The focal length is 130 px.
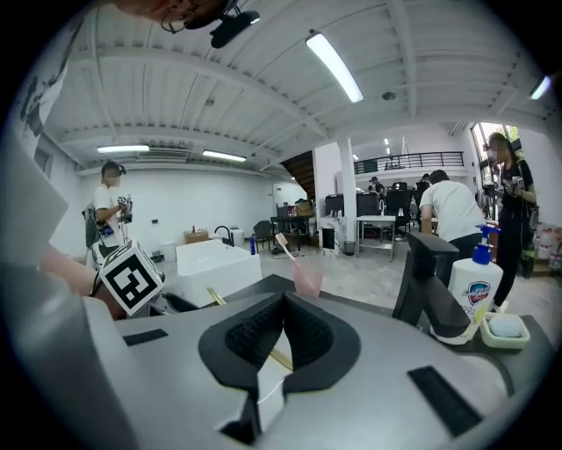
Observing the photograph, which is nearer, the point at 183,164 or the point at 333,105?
the point at 333,105

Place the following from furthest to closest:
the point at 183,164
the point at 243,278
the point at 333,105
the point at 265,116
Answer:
the point at 183,164, the point at 265,116, the point at 333,105, the point at 243,278

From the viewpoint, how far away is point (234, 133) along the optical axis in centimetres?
295.4

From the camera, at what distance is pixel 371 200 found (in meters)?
2.918

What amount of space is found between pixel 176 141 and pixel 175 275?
11.309 feet

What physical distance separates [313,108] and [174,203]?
4.876m

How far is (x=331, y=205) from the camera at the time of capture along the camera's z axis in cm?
358.6

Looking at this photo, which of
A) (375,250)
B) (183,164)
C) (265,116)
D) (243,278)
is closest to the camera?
(243,278)

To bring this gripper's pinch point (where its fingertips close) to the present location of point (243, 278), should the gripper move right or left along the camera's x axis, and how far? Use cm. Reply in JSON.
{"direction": "left", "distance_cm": 41.6}

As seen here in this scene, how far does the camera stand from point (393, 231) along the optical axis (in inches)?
86.66

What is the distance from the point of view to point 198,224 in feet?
14.195

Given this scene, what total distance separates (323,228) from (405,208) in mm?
1931

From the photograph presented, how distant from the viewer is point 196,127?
2.359m

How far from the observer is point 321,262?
271.2 centimetres

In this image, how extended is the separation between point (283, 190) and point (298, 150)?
3110 millimetres

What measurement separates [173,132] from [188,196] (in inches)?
92.25

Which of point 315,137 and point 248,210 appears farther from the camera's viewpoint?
point 248,210

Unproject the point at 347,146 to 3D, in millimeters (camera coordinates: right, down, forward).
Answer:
(1594, -1950, 2803)

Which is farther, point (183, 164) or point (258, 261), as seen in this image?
point (183, 164)

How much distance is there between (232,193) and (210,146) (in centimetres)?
212.8

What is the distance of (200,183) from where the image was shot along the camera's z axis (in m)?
4.289

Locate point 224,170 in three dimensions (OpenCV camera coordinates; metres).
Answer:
(-2.182, -2.071, 4.523)

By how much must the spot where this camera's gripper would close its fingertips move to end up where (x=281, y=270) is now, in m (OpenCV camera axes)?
(-0.017, 0.825, 2.407)

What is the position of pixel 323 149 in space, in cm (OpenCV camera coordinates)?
(136.8, -252.6, 398.6)

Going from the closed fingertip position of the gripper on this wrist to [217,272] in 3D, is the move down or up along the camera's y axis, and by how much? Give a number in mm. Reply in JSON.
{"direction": "down", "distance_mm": 411}

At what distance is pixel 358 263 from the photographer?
2428mm

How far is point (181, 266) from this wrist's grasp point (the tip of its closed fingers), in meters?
1.625
